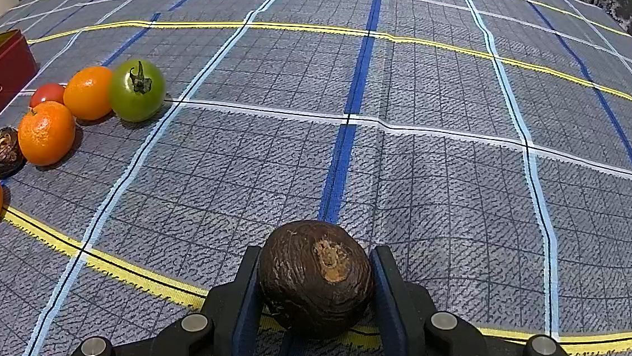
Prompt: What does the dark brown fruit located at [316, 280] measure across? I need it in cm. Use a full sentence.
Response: The real width of the dark brown fruit located at [316, 280] is roughly 3.5 cm.

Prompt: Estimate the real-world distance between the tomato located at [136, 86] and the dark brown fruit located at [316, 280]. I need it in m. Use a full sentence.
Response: The Euclidean distance from the tomato located at [136, 86] to the dark brown fruit located at [316, 280] measures 0.143 m.

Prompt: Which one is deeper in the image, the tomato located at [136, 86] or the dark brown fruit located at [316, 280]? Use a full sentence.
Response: For the dark brown fruit located at [316, 280] versus the tomato located at [136, 86], the deeper object is the tomato.

